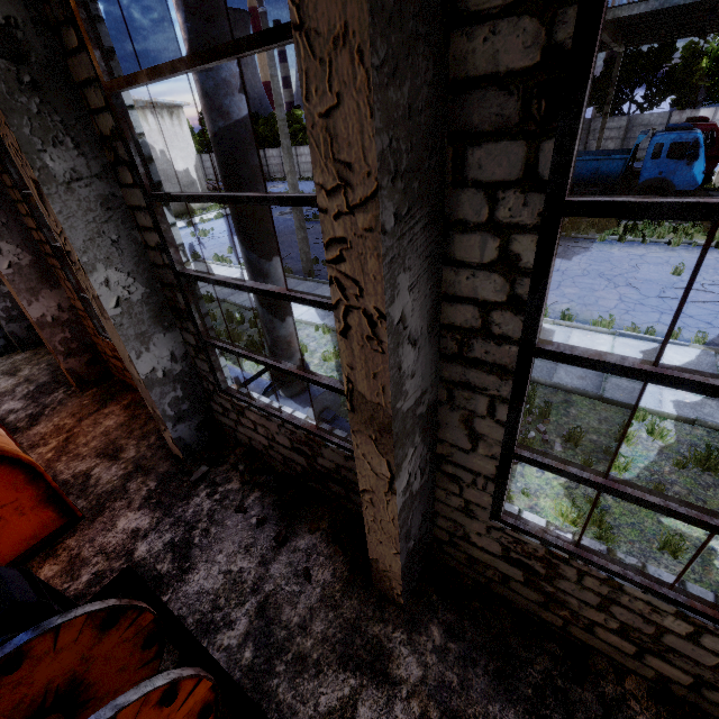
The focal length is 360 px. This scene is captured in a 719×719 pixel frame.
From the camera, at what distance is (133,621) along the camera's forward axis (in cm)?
328

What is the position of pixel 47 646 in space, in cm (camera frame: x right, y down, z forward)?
(-236, 217, 272)

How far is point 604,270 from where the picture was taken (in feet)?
43.6

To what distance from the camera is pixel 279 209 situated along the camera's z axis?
98.8 ft

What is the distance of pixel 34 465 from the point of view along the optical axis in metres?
5.08

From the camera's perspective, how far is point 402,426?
2734 millimetres

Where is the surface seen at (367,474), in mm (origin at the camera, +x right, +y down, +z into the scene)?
(73, 992, 3096)

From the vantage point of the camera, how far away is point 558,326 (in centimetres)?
1027

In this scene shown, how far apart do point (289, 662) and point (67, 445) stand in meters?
6.41

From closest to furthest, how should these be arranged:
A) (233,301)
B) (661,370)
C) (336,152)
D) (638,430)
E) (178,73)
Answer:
(336,152), (661,370), (178,73), (638,430), (233,301)

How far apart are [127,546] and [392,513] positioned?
14.8 ft

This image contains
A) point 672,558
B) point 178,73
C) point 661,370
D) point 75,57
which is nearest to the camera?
point 661,370

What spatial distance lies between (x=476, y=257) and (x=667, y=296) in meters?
12.3

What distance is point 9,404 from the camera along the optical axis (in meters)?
8.82

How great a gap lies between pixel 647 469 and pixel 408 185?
684 cm

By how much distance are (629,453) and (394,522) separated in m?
5.51

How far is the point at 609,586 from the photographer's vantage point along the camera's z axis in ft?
10.6

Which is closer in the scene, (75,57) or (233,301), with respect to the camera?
(75,57)

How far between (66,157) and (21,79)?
2.35 ft

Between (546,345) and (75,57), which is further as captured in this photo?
(75,57)

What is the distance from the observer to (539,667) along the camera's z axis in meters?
3.77

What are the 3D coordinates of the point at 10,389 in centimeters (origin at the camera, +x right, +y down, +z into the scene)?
(-912, 78, 940)
